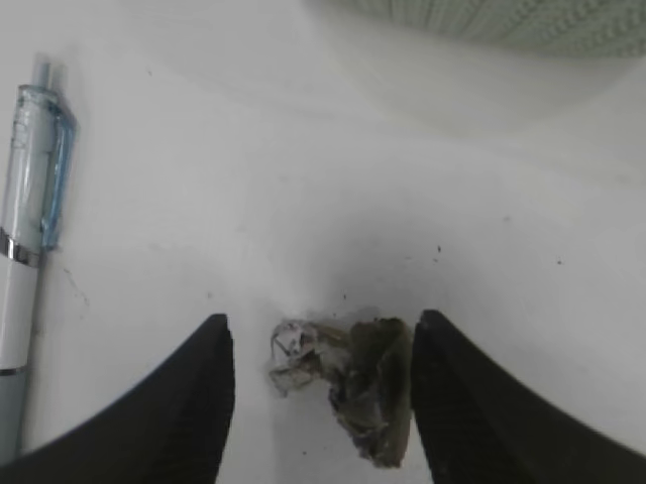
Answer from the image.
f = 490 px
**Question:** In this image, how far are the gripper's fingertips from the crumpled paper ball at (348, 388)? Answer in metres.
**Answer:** 0.016

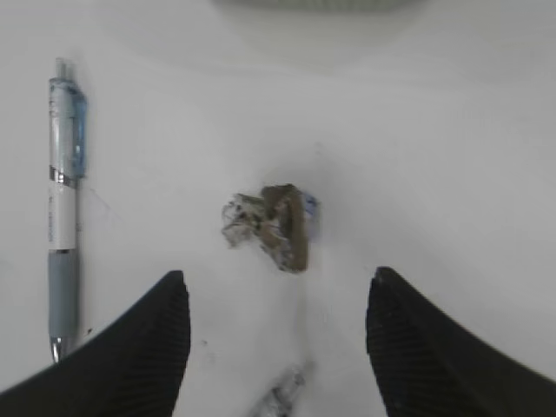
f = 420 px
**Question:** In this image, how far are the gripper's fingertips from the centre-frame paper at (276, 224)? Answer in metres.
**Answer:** 0.049

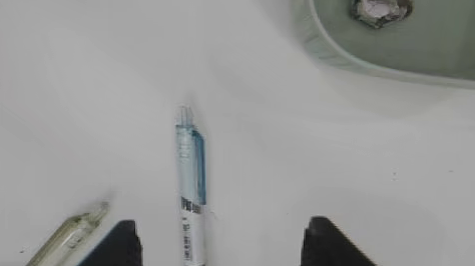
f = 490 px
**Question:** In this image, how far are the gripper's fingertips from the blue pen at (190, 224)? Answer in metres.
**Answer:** 0.169

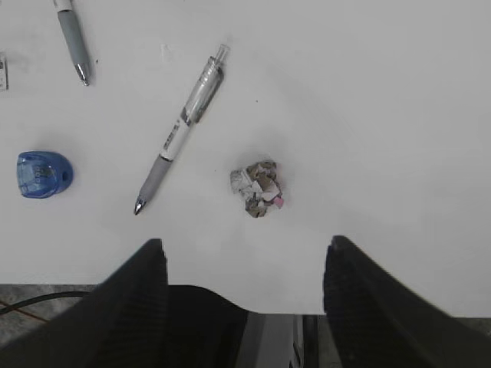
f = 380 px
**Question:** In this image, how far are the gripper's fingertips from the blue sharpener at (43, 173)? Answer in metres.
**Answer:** 0.243

